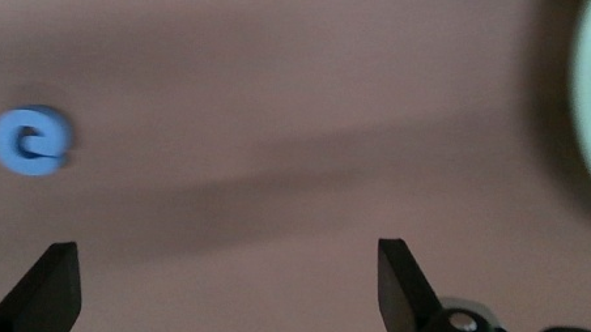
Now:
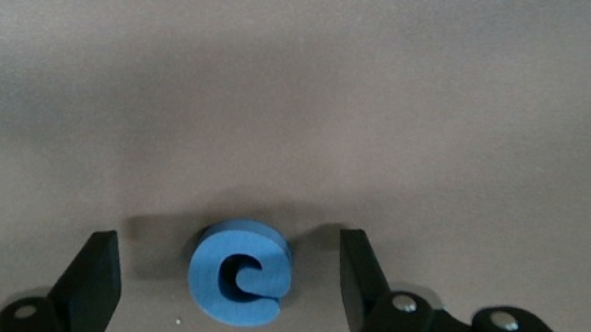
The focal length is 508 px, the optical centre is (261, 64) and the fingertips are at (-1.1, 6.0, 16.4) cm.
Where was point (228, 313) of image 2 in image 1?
[18, 165]
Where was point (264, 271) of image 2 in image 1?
[43, 138]
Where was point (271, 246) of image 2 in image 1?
[49, 123]
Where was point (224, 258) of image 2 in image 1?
[14, 127]
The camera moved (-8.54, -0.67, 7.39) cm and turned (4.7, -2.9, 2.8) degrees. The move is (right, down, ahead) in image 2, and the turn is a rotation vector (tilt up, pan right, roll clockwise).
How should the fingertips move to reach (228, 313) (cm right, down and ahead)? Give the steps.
In image 1: (18, 165)
Lens distortion: small
Without the rotation = (18, 165) rotated by (-4.7, 2.9, -2.8) degrees = (50, 218)
Disparity in x = 50 - 228 = -178 px
Pixels from centre = 50 - 261 = -211 px
Depth = (focal length * move right - pixels from centre * move ahead) / disparity = (508 * (-8.54) - (-211) * 7.39) / (-178) = (-4338.32 - (-1559.29)) / (-178) = -2779.03 / (-178) = 15.6 cm
Right of the camera = (x - centre x) * depth / focal length = (228 - 261) * 15.6 / 508 = -1.0 cm
Down from the camera = (y - centre y) * depth / focal length = (313 - 64) * 15.6 / 508 = 7.6 cm
From the fingertips = (right, down, depth) - fingertips = (-1.0, 7.6, 15.6) - (-1.1, 6.0, 16.4) = (0.1, 1.6, -0.8) cm
If I closed now, would that point be between the fingertips? maybe
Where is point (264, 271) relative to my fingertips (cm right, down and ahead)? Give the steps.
In image 1: (43, 138)
Lens distortion: small
Without the rotation = (43, 138) rotated by (-4.7, 2.9, -2.8) degrees = (74, 189)
Disparity in x = 74 - 264 = -190 px
Pixels from centre = 74 - 261 = -187 px
Depth = (focal length * move right - pixels from centre * move ahead) / disparity = (508 * (-8.54) - (-187) * 7.39) / (-190) = (-4338.32 - (-1381.93)) / (-190) = -2956.39 / (-190) = 15.6 cm
Right of the camera = (x - centre x) * depth / focal length = (264 - 261) * 15.6 / 508 = 0.1 cm
Down from the camera = (y - centre y) * depth / focal length = (271 - 64) * 15.6 / 508 = 6.4 cm
From the fingertips = (right, down, depth) - fingertips = (0.1, 6.4, 15.6) - (-1.1, 6.0, 16.4) = (1.2, 0.4, -0.8) cm
If I closed now, would that point be between the fingertips? yes
